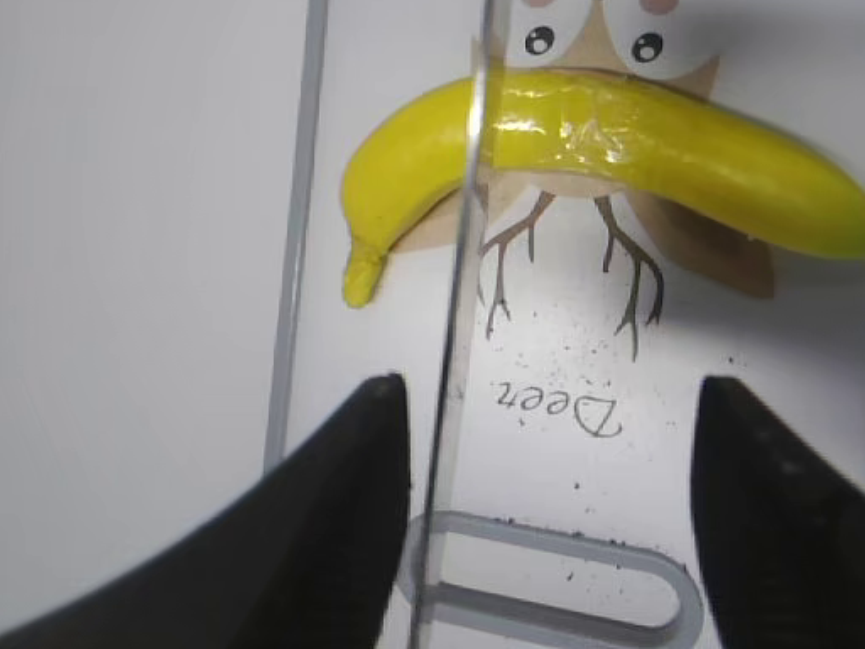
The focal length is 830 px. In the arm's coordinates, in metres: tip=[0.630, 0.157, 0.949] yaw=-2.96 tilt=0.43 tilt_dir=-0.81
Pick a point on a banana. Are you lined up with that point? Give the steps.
Banana: pixel (674, 146)
Spot straight below the gripper: (662, 312)
Error right in the picture ≈ 0.006 m
Error up in the picture ≈ 0.055 m
Picture right, in the arm's axes = (cos(yaw), sin(yaw)) = (cos(-2.96), sin(-2.96)) = (-0.984, -0.181)
Picture up, in the arm's axes = (-sin(yaw), cos(yaw)) = (0.181, -0.984)
Move = error right × picture right + error up × picture up = 0.006 × (-0.984, -0.181) + 0.055 × (0.181, -0.984) = (0.004, -0.055) m
New position = tip + move = (0.630, 0.157) + (0.004, -0.055) = (0.634, 0.102) m
Distance to move = √(0.004² + (-0.055)²) = 0.055 m
Lined up (within 0.02 m)? 0.055 ≥ 0.02, so no
